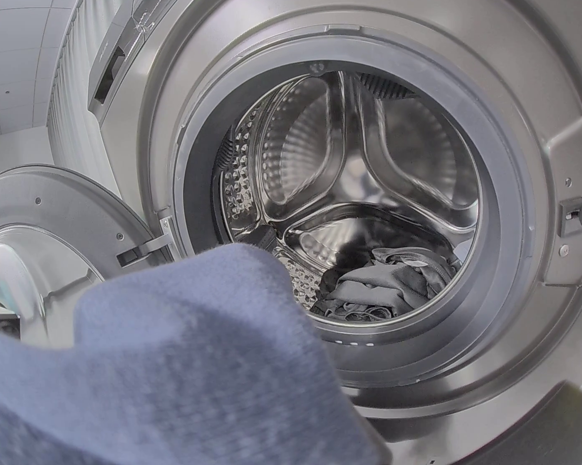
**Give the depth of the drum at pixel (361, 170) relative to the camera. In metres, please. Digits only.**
0.395

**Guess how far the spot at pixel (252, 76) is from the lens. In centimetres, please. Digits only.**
13.0

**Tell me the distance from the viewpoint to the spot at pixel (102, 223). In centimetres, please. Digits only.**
21.0

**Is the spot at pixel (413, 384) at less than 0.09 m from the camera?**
no

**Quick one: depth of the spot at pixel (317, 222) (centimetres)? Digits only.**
50.2

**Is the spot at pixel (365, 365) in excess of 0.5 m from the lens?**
no

